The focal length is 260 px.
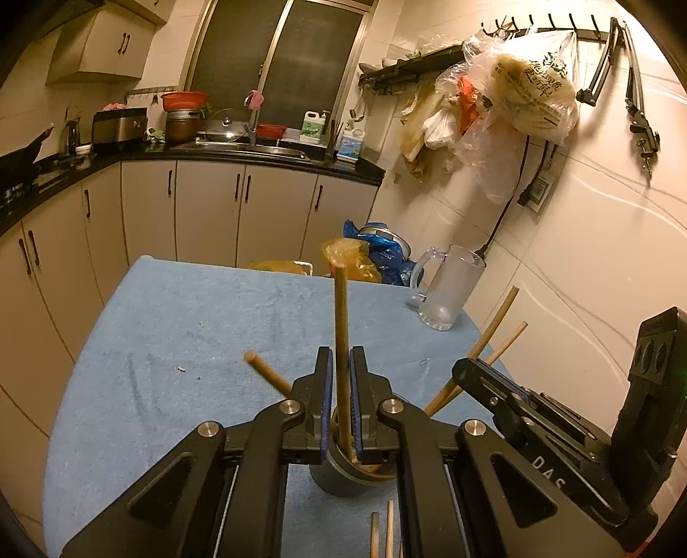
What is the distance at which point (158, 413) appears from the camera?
0.686ft

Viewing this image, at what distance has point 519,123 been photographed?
1.323 feet

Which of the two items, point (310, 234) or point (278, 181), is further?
point (310, 234)

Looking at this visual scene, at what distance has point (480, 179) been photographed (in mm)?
555

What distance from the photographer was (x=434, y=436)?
60mm

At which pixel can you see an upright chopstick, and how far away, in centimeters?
(341, 326), 12.3 centimeters

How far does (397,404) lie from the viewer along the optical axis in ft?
0.25

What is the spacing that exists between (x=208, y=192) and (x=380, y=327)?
1144 mm

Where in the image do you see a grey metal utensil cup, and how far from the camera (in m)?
[344, 479], 0.171 m

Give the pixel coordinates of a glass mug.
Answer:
(451, 292)

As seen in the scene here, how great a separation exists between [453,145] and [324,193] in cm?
74.5

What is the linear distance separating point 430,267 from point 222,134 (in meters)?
1.53

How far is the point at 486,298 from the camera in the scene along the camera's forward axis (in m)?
0.65

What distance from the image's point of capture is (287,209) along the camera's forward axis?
4.291 ft

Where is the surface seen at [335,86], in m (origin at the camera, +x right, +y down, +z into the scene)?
(-0.049, -1.402, 1.465)

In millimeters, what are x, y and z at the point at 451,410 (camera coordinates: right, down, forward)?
(155, 177, 325)

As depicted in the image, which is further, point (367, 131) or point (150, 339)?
point (367, 131)

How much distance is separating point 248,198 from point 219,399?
116.7cm

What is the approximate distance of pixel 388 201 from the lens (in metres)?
1.24

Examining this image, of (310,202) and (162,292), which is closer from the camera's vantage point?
(162,292)
